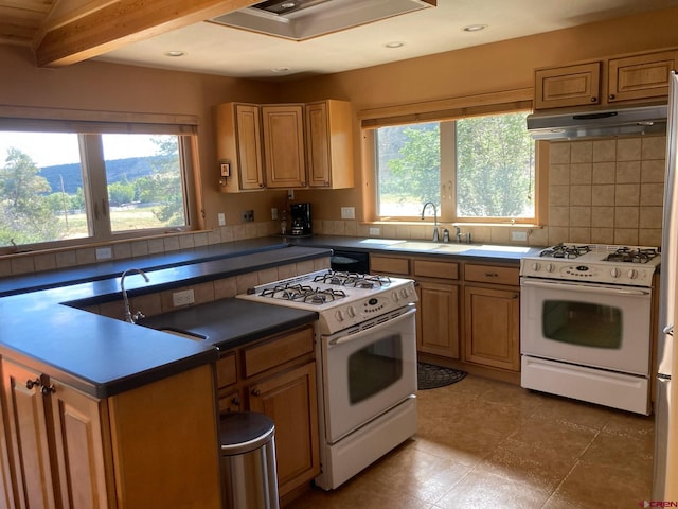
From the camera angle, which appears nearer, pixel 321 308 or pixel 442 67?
pixel 321 308

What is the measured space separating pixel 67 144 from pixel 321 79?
2.40m

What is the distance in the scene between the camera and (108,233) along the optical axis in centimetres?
430

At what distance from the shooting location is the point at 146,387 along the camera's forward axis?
56.0 inches

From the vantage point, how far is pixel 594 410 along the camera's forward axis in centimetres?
337

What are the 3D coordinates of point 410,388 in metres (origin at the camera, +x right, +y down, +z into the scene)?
(0.39, 0.74, 3.02)

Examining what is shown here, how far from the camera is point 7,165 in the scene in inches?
148

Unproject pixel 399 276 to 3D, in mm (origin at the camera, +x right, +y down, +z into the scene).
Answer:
(476, 170, 4273)

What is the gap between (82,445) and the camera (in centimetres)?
148

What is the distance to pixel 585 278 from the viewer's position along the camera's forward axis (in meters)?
3.32

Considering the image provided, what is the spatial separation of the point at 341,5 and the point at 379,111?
1931mm

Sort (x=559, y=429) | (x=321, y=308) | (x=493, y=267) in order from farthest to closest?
(x=493, y=267), (x=559, y=429), (x=321, y=308)

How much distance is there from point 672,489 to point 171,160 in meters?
4.27

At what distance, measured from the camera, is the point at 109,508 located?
4.58 feet

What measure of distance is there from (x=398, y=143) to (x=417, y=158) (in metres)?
0.25

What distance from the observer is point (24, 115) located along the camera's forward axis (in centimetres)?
374

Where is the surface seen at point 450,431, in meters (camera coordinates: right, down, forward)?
(0.65, 1.03, 3.19)

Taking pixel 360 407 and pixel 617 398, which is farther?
pixel 617 398

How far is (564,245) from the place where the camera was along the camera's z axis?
3914 millimetres

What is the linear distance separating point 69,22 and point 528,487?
11.7 feet

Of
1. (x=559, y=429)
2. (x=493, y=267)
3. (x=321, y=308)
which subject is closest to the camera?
(x=321, y=308)

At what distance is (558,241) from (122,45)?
3165mm

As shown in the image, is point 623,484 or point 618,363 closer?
point 623,484
